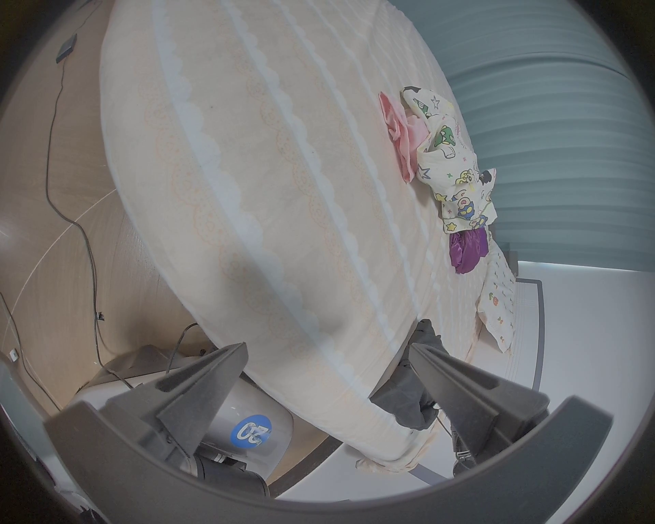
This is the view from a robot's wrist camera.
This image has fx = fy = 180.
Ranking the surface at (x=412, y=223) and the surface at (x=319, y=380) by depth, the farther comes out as the surface at (x=412, y=223).
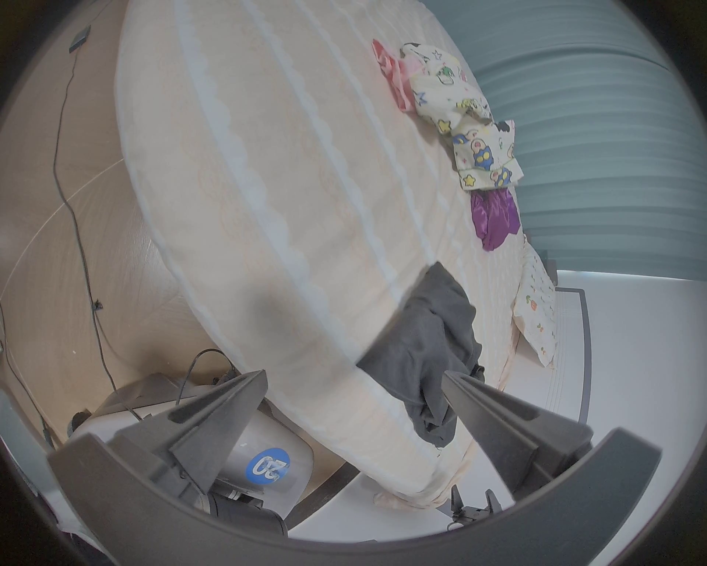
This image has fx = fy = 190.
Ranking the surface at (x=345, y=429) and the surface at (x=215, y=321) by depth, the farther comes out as the surface at (x=345, y=429).
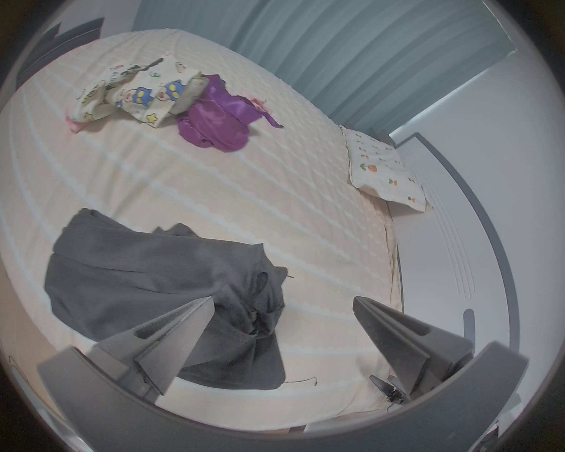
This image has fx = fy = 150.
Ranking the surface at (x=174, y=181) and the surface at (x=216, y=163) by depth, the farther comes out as the surface at (x=216, y=163).
